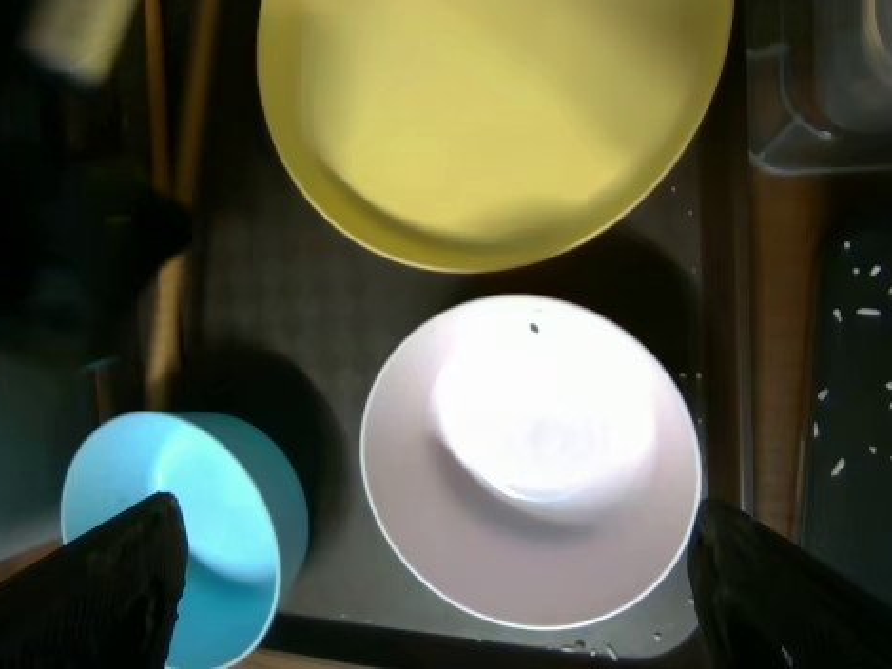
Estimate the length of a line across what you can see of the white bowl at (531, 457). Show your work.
True size ≈ 11.9 cm
Edge pixels: (362, 463), (700, 463)
Size in pixels = 700 - 362 = 338 px
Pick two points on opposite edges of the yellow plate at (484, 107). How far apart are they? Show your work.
True size ≈ 17.0 cm
Edge pixels: (271, 128), (695, 128)
Size in pixels = 695 - 271 = 424 px
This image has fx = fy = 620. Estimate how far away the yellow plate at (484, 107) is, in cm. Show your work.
Distance = focal length · true size / size in pixels = 620 · 17.0 / 424 = 24.9 cm
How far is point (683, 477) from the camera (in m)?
0.21
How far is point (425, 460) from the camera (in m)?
0.26
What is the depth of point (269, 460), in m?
0.28
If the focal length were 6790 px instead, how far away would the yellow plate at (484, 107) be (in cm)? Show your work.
Distance = focal length · true size / size in pixels = 6790 · 17.0 / 424 = 272.2 cm
